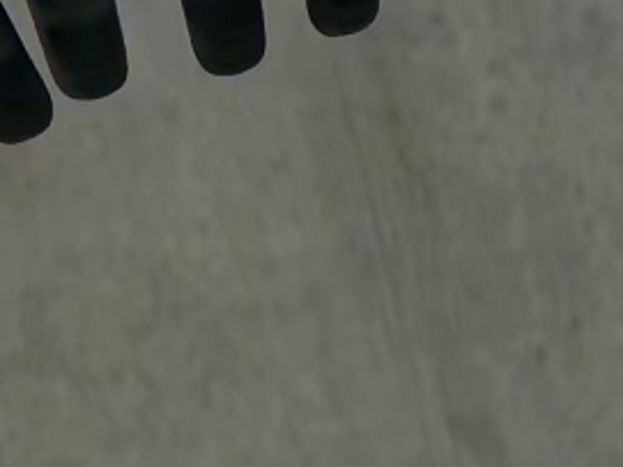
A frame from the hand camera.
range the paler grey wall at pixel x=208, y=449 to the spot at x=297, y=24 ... 324 millimeters
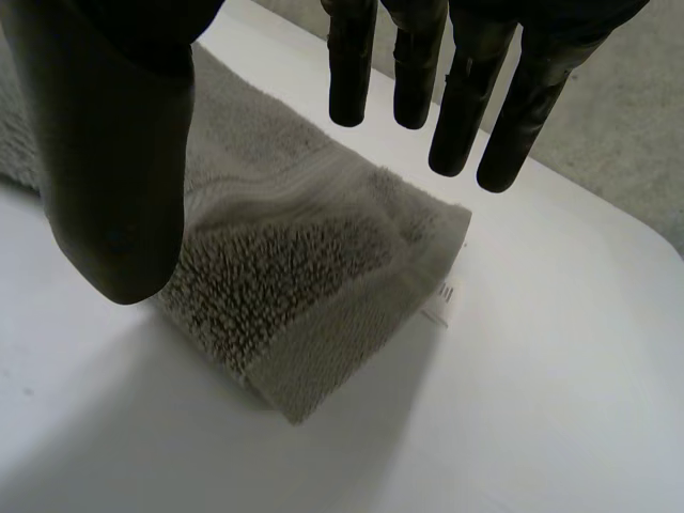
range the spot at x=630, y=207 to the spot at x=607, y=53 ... 202 millimeters
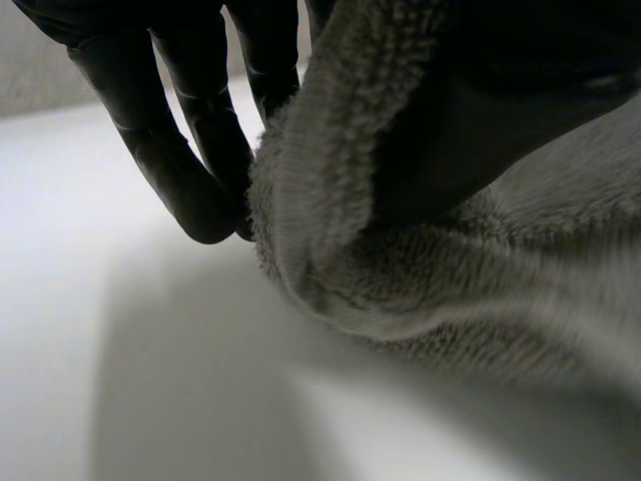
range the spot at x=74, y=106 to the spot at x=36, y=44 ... 82 millimeters
